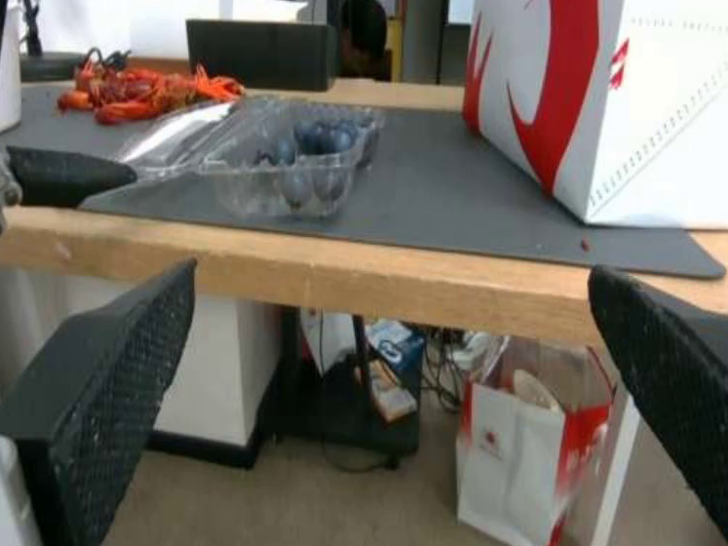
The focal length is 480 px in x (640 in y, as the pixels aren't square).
distance camera the spot at pixel (169, 297)
Tell me briefly. Depth: 102 millimeters.
Compute the depth of the spot at pixel (186, 241) in camera coordinates. Tell me briefly. Maybe 280 millimeters.
Find the distance between the spot at pixel (581, 430) and the camera. Tell me briefly. It's about 985 millimeters away.
Estimate depth: the spot at pixel (335, 248). Tell me briefly. 283 millimeters.
Find out if the spot at pixel (42, 367) is farther than 30 millimeters from the camera
Answer yes or no. yes
What is the distance between the camera and the spot at pixel (630, 200)? Tell me briefly. 310 millimeters from the camera.
Give me the direct distance from the spot at pixel (415, 193) to the spot at pixel (169, 297). Tell me briefly. Around 275 millimeters.
Give me the range from the camera to the spot at pixel (415, 193). Tell me briefly. Its depth is about 360 millimeters.
